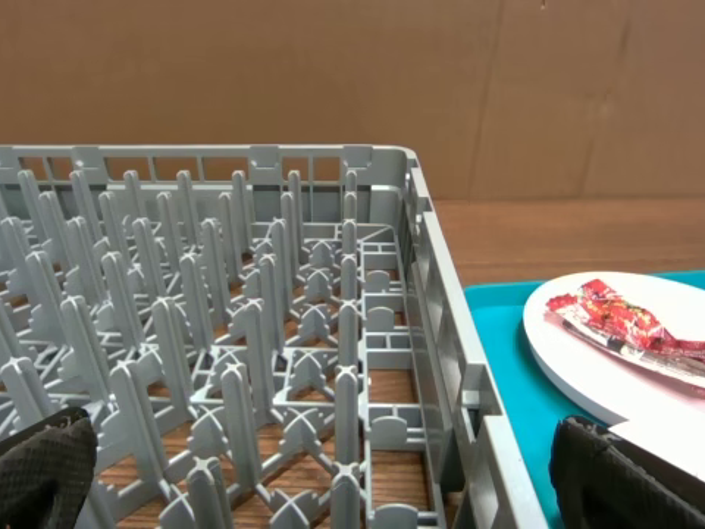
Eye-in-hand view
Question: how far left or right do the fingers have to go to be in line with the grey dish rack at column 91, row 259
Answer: Left by 7.6 inches.

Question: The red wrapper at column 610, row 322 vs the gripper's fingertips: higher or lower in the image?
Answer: Higher.

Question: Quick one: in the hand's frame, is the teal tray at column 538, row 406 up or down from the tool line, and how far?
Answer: Down by 5.8 inches.

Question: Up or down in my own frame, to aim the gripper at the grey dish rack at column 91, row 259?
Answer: Down.

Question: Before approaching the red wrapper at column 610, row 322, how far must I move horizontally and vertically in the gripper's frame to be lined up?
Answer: Right by 8.4 inches / down by 4.8 inches.

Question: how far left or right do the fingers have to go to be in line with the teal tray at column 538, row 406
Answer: Right by 5.5 inches.

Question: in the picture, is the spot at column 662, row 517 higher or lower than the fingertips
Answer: Lower.

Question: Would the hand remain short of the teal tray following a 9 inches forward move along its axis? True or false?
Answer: False.

